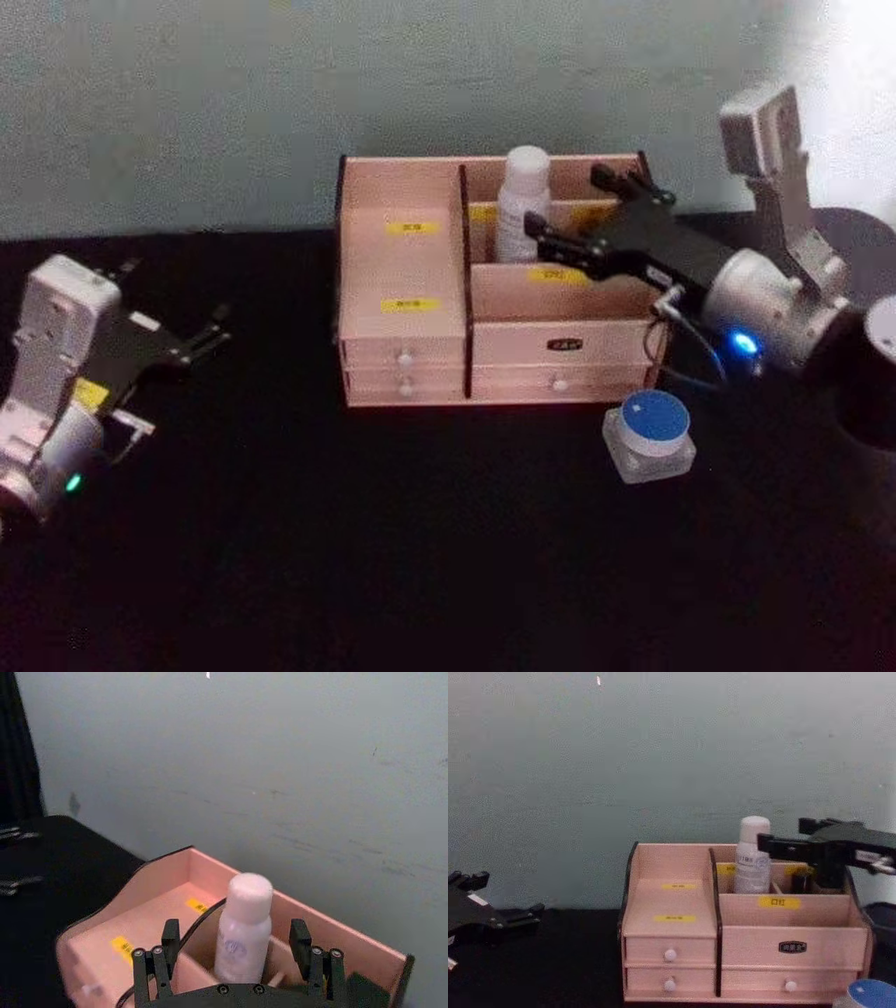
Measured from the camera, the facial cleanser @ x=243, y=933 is 213 mm away.
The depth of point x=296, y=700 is 319 mm.
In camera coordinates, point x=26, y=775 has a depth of 834 mm.
